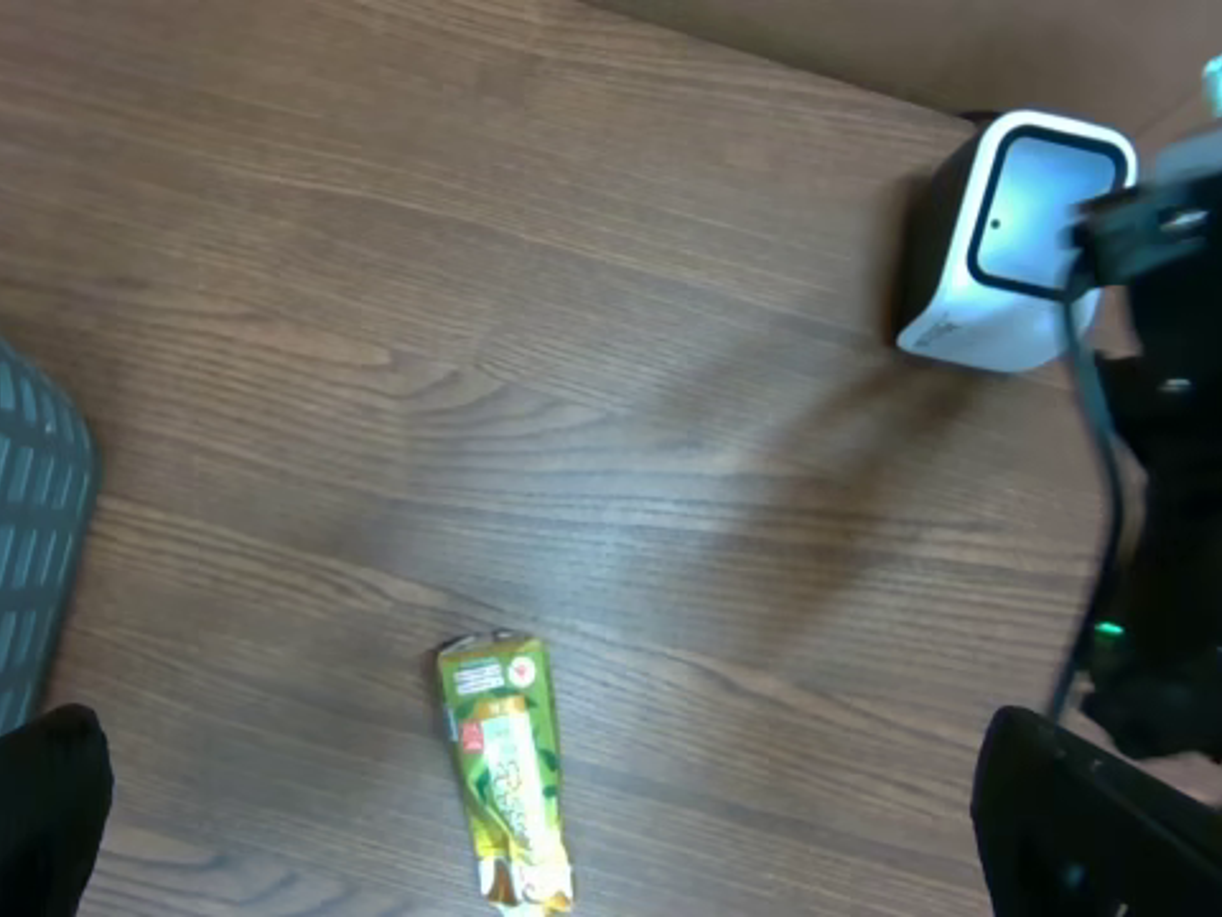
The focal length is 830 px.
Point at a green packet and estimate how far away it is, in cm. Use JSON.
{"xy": [492, 663], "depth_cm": 41.7}
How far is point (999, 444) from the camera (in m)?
0.500
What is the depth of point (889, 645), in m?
0.475
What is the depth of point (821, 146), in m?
0.520
